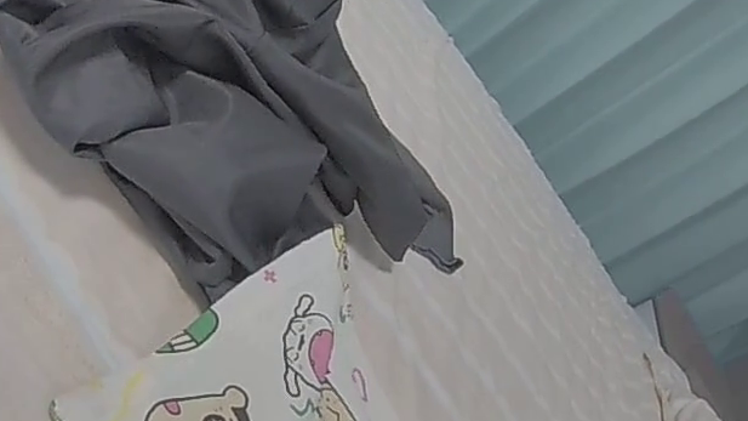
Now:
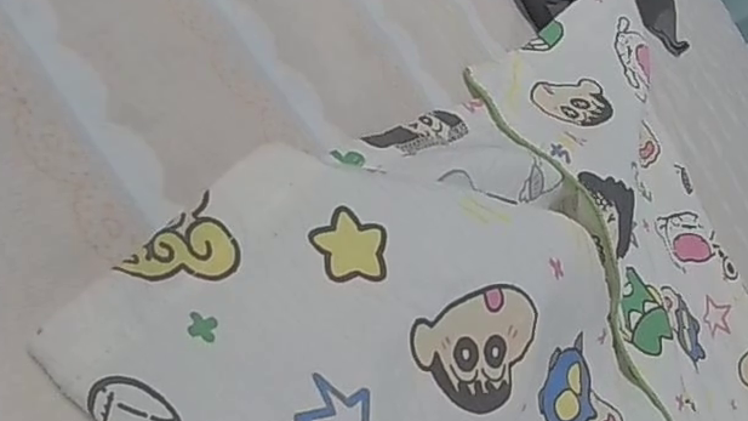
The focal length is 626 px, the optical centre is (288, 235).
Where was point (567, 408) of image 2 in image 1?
out of view
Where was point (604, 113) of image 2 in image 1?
out of view
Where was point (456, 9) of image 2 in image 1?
[67, 314]
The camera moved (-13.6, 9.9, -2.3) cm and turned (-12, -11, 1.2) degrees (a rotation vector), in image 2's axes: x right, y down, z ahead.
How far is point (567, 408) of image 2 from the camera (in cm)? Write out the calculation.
Match in image 1: out of view, so can't triangulate
Depth ≈ 23.9 cm
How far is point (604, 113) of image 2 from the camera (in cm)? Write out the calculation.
Match in image 1: out of view, so can't triangulate
Depth ≈ 31.0 cm
